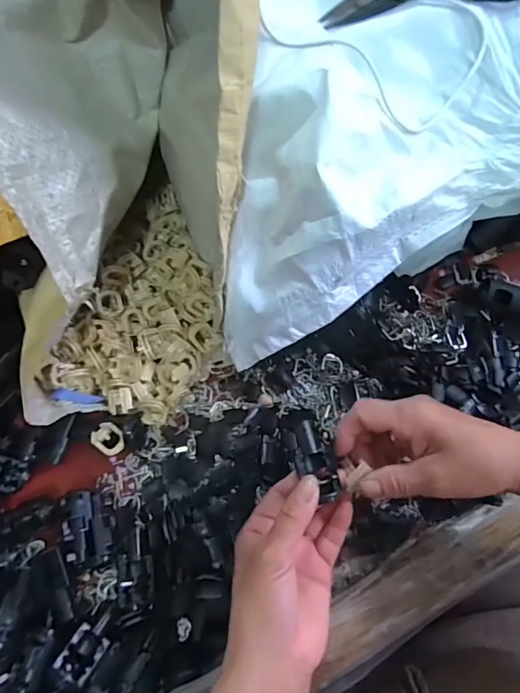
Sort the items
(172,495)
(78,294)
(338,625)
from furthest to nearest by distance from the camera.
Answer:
(172,495) > (338,625) > (78,294)

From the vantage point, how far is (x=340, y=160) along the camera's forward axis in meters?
0.315

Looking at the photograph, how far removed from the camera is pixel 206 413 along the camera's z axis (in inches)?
16.02

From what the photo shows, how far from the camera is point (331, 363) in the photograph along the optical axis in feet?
1.362

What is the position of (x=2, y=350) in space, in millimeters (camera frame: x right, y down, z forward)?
(-230, 2, 427)

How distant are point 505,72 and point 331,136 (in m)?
0.172

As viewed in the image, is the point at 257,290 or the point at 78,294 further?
the point at 257,290

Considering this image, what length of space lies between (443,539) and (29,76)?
0.455 m

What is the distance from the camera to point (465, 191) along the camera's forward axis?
33.1cm

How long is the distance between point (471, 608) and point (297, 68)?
1.644 ft

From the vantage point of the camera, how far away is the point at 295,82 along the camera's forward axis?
0.327 m

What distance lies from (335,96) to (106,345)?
278 millimetres

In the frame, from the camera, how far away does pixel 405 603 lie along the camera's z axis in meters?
0.334

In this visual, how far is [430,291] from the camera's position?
443mm

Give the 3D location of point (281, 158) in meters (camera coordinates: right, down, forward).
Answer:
(0.019, -0.151, 0.347)

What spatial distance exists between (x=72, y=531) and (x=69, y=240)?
221mm

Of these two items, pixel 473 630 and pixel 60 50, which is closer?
pixel 60 50

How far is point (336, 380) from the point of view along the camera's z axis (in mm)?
408

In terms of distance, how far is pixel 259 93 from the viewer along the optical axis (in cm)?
33.8

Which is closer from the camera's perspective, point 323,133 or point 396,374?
point 323,133

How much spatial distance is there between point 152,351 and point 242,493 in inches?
5.74

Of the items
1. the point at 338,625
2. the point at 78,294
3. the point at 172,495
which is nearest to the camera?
the point at 78,294

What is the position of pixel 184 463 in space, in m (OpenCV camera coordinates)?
(-0.062, 0.098, 0.392)
